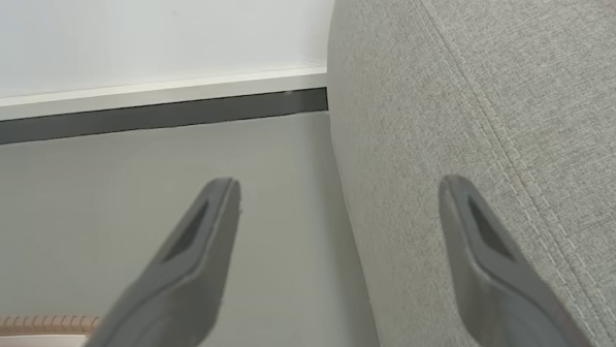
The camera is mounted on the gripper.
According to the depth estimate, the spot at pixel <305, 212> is 22.8 inches from the camera.
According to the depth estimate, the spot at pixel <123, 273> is 21.0 inches from the camera.
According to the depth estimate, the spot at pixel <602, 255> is 6.0 inches from the camera.
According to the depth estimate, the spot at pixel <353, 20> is 14.4 inches from the camera.
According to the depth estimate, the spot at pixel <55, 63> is 23.6 inches from the camera.
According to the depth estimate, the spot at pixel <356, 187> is 13.8 inches from the camera.
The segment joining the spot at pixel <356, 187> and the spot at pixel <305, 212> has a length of 9.2 inches.
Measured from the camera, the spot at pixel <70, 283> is 20.8 inches away.
